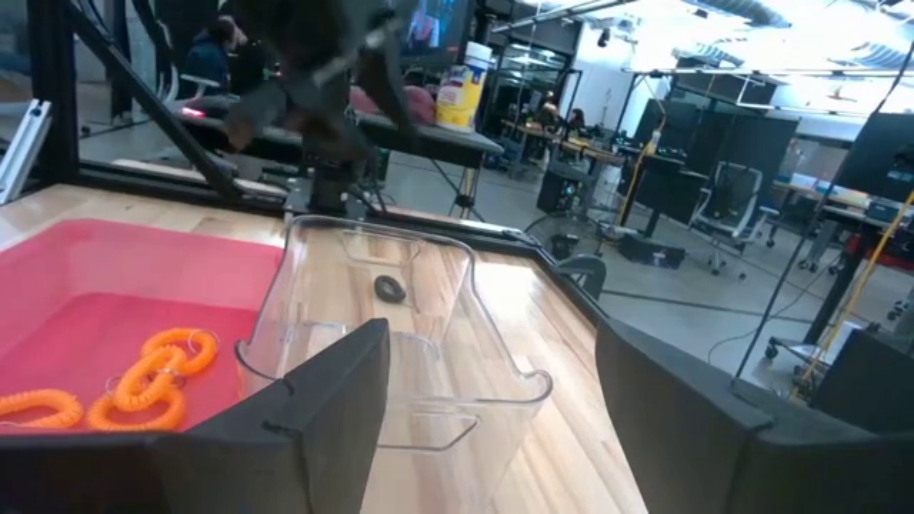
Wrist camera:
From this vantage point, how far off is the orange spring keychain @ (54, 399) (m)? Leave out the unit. 0.284
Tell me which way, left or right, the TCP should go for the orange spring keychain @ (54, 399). left
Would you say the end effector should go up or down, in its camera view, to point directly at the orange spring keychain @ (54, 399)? down
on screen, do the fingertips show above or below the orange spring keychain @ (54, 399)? above
